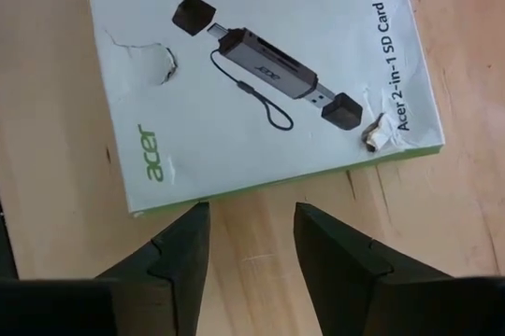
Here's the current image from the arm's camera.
Q: Project the fingertip-to-card @ <257, 93> vector onto the approach axis: how long is it?
A: 0.6 inches
